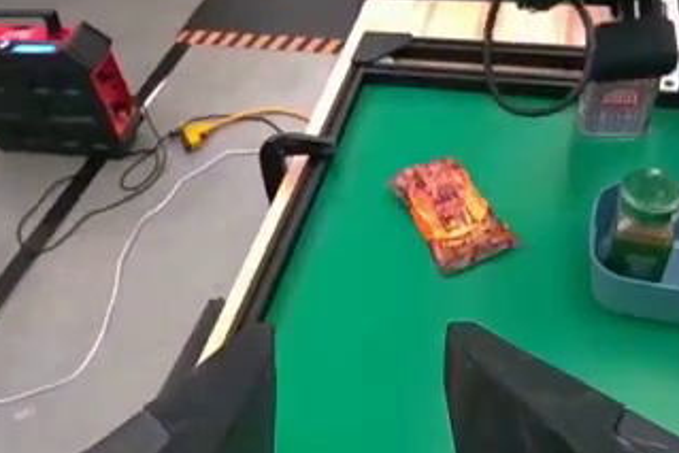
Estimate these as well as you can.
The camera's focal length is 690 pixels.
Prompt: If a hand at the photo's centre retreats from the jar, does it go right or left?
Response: Left.

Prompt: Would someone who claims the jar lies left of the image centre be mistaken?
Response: Yes.

